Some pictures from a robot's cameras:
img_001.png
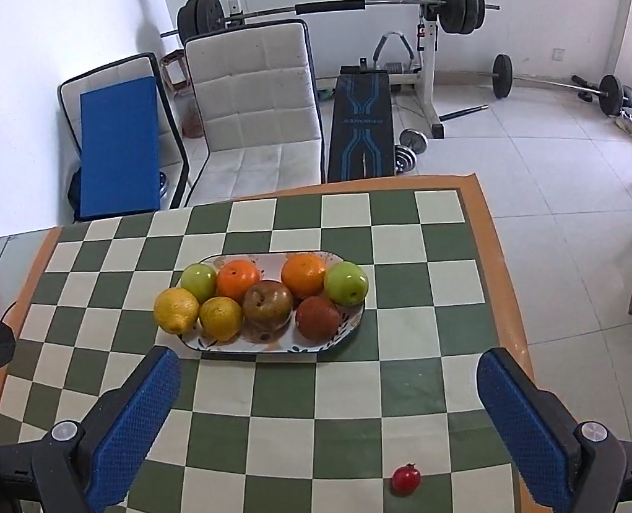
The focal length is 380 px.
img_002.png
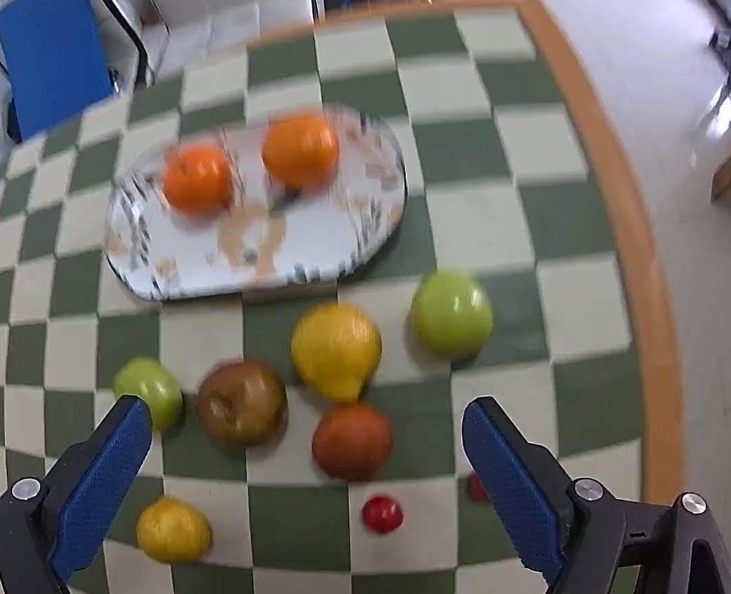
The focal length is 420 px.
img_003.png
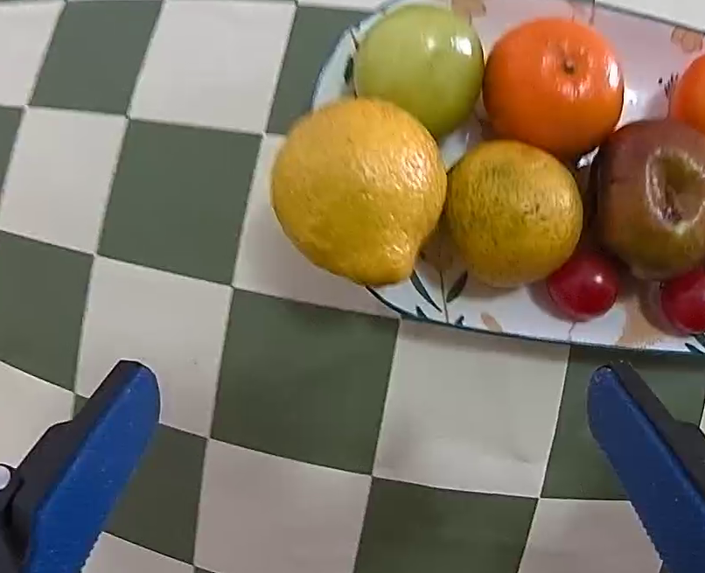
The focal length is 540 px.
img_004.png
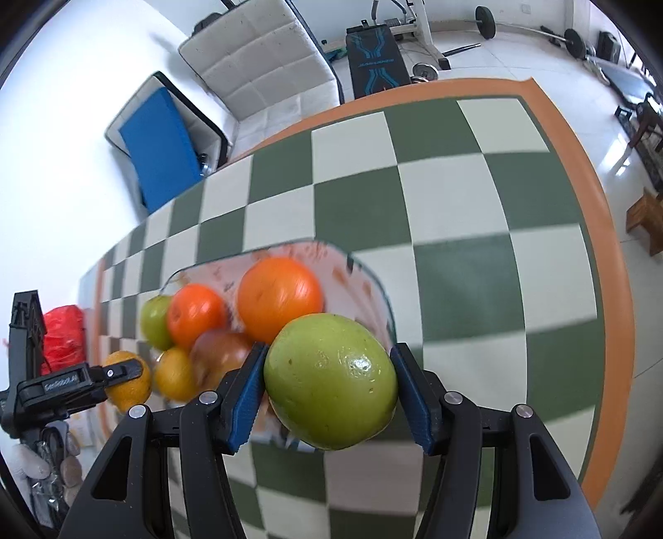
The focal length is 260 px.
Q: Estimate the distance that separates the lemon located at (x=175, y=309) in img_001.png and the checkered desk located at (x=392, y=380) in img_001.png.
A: Best guess: 285 mm.
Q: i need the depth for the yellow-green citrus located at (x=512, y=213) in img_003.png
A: I'd estimate 178 mm.
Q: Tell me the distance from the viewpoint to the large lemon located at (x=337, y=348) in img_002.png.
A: It's roughly 264 mm from the lens.
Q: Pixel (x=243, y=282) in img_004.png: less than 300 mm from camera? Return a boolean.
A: True
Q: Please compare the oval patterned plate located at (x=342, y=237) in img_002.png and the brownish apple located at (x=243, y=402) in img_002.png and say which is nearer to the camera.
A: The brownish apple is closer to the camera.
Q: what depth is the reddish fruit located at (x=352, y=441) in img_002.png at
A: I'd estimate 256 mm.
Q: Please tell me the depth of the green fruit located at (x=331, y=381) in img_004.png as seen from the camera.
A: The depth is 88 mm.
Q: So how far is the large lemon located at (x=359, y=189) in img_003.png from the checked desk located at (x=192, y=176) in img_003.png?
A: Best guess: 126 mm.
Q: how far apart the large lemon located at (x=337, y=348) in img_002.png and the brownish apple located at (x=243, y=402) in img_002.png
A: They're about 72 mm apart.
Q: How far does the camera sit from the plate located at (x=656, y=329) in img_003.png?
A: About 209 mm.
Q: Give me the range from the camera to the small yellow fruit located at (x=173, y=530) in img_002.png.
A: About 250 mm from the camera.
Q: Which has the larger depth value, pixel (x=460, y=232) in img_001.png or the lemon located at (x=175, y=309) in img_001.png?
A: Pixel (x=460, y=232) in img_001.png is deeper.
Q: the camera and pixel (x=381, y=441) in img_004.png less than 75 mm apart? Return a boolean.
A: False
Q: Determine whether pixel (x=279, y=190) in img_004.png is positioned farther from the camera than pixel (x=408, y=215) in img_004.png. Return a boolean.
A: True
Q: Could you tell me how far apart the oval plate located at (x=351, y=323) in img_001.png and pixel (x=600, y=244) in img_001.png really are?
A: Straight line: 1494 mm.
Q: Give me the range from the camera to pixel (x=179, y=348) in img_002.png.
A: About 334 mm.
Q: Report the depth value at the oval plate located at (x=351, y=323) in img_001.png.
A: 485 mm, roughly.
